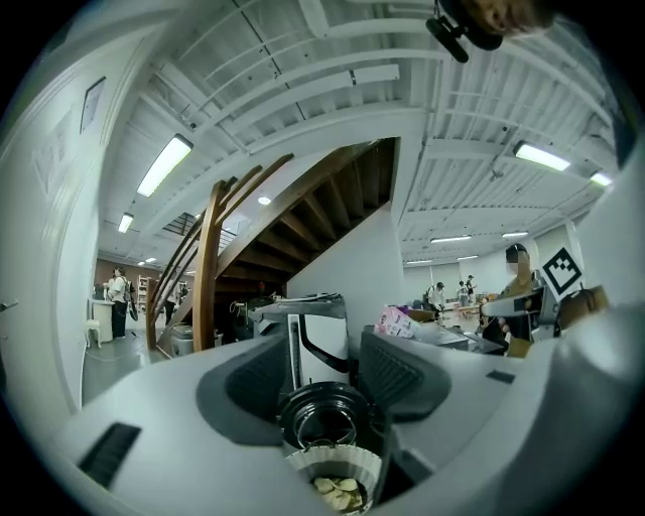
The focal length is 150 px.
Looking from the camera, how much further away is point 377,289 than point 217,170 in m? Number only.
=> 0.70
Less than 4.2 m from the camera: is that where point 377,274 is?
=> Yep
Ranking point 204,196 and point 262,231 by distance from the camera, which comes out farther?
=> point 204,196
